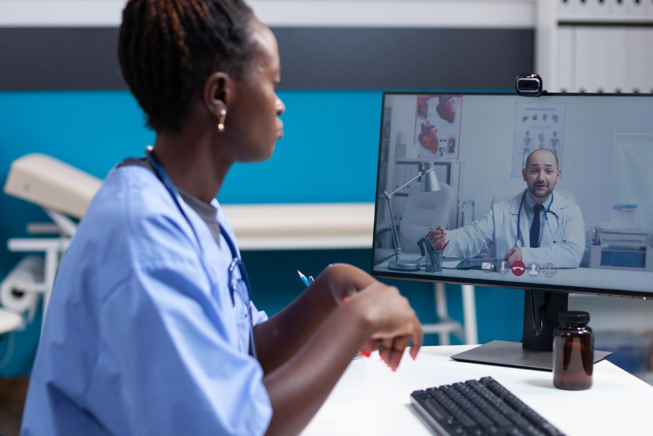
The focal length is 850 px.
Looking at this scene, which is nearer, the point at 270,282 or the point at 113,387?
the point at 113,387

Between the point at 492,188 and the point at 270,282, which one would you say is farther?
the point at 270,282

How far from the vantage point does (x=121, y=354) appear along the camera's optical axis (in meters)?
0.83

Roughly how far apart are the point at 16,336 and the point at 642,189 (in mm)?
2602

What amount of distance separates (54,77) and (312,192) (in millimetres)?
1037

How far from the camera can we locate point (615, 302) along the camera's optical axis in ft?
10.5

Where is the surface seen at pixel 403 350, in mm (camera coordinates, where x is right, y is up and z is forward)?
(98, -168, 1076)

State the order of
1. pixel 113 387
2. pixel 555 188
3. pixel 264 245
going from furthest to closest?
pixel 264 245
pixel 555 188
pixel 113 387

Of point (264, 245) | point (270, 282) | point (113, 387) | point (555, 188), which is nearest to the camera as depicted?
point (113, 387)

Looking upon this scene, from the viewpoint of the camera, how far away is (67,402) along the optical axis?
923 millimetres

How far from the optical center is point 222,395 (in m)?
0.83

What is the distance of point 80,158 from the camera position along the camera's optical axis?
317 centimetres

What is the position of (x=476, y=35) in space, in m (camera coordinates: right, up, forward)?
(0.57, 0.69, 3.22)

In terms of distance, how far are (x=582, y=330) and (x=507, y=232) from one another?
0.68 feet

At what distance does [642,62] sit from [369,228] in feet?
4.00

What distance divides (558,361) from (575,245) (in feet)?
0.63

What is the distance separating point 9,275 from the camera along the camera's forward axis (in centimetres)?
295

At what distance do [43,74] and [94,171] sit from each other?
1.29 ft

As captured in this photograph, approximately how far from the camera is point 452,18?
3228 mm

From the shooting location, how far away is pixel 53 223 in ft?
10.3

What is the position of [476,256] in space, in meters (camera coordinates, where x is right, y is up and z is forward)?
(0.24, -0.06, 1.34)

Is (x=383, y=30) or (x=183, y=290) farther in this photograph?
(x=383, y=30)

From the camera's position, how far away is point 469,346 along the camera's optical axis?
1.49 meters
